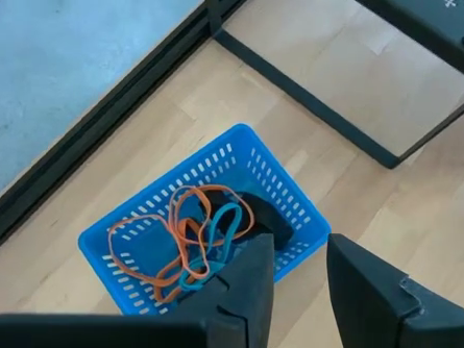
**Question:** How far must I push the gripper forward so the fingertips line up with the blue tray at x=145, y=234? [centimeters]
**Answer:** 16.6 cm along the approach axis.

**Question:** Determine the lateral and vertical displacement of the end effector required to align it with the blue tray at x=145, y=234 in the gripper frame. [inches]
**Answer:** It's 4.6 in to the left and 3.2 in down in the gripper's frame.

